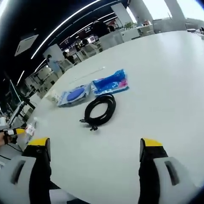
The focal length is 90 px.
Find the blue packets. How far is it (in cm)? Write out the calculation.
Location: (110, 82)
Edge pixels: (92, 92), (126, 78)
Span in the image = √((126 - 92)² + (92 - 78)²) = 37 px
Actual span ≈ 13.3 cm
Depth = focal length × actual span / span in the image = 90 × 13.3 / 37 = 32.4 cm
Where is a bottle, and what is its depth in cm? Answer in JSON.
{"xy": [30, 128], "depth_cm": 37.9}
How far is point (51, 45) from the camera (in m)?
4.655
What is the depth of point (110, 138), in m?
0.181
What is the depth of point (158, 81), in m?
0.211
